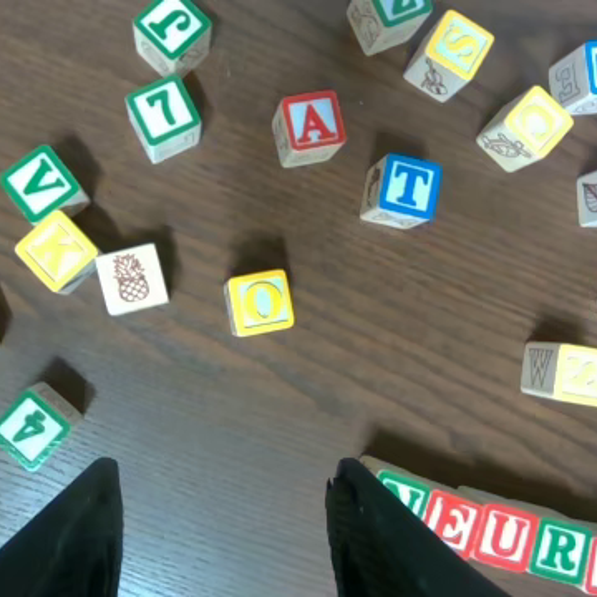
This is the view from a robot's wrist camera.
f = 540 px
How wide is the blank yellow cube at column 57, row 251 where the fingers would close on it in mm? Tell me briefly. About 34 mm, judging by the image.
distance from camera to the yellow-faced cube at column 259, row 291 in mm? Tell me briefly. It's about 271 mm away.
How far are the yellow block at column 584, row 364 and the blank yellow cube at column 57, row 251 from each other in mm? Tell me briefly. Around 280 mm.
